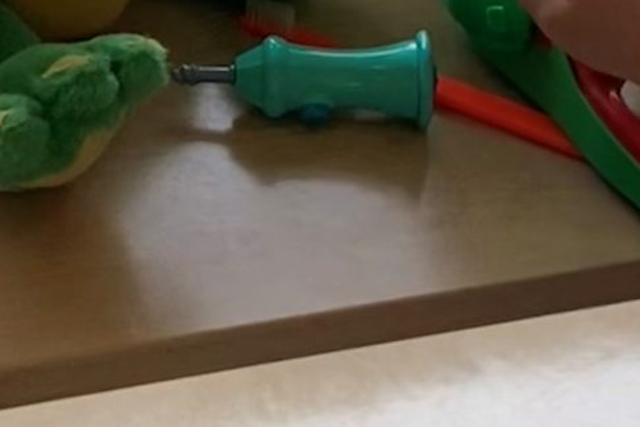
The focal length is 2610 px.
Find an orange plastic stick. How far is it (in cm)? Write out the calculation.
Position in the image: (454, 98)
Edge pixels: (241, 19), (578, 153)
Size in pixels = sqrt((578 - 241)**2 + (153 - 19)**2) = 363 px
Actual size ~ 16.1 cm
Distance = focal length * actual size / size in pixels = 2610 * 16.1 / 363 = 115.8 cm
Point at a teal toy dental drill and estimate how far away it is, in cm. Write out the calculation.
Position in the image: (329, 79)
Edge pixels: (174, 77), (435, 82)
Size in pixels = sqrt((435 - 174)**2 + (82 - 77)**2) = 261 px
Actual size ~ 11.4 cm
Distance = focal length * actual size / size in pixels = 2610 * 11.4 / 261 = 114.0 cm
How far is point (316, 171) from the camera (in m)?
1.119
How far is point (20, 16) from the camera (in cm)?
114.3
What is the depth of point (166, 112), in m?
1.145
